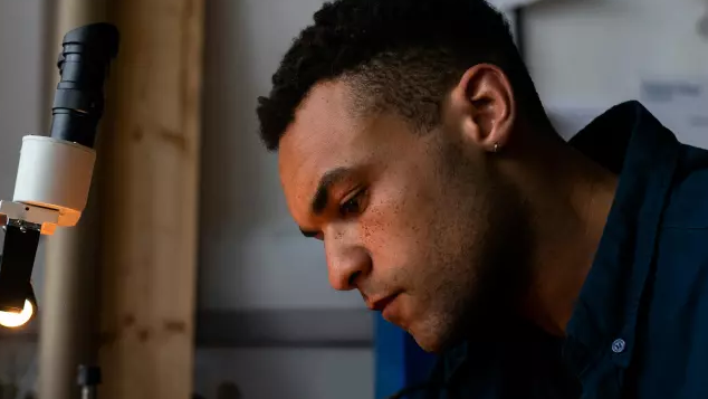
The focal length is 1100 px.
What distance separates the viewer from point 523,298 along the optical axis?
48.8 inches

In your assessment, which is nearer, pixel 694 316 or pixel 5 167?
pixel 694 316

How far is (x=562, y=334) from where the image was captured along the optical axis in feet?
4.30

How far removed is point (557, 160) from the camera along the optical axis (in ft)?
4.06

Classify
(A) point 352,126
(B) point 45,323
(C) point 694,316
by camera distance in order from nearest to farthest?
(C) point 694,316
(A) point 352,126
(B) point 45,323

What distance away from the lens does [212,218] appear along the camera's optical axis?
2227 mm

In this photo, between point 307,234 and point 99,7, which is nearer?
point 307,234

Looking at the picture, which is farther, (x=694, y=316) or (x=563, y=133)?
(x=563, y=133)

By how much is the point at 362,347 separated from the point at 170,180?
51 centimetres

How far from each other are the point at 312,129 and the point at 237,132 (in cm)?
109

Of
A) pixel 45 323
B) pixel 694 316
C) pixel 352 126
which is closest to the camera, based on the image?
pixel 694 316

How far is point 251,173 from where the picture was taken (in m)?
2.24

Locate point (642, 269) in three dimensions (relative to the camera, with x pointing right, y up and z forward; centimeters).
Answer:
(27, -7, 104)

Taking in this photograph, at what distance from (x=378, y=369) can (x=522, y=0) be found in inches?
32.2

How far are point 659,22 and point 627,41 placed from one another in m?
0.08

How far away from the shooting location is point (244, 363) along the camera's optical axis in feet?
7.17

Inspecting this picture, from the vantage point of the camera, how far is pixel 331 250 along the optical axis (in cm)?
119

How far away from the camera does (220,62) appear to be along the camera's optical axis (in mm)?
2263

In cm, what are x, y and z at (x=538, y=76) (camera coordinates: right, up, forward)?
(38, 25, 231)

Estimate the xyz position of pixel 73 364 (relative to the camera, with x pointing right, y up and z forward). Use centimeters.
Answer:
(-51, -30, 197)

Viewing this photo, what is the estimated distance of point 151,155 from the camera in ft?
7.02

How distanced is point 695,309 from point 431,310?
0.96ft

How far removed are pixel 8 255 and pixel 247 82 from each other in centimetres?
135
